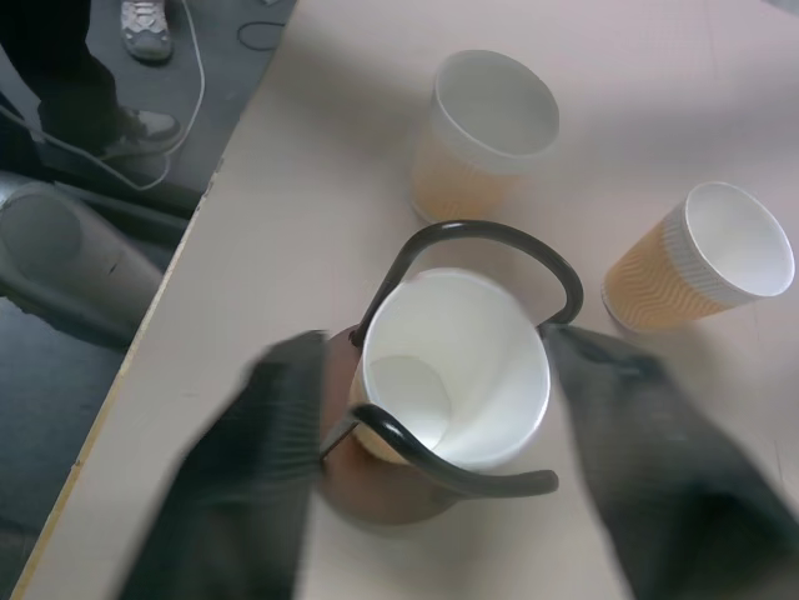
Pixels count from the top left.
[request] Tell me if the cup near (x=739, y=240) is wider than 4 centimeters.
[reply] yes
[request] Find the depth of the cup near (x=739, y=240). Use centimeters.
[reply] 28.6 centimeters
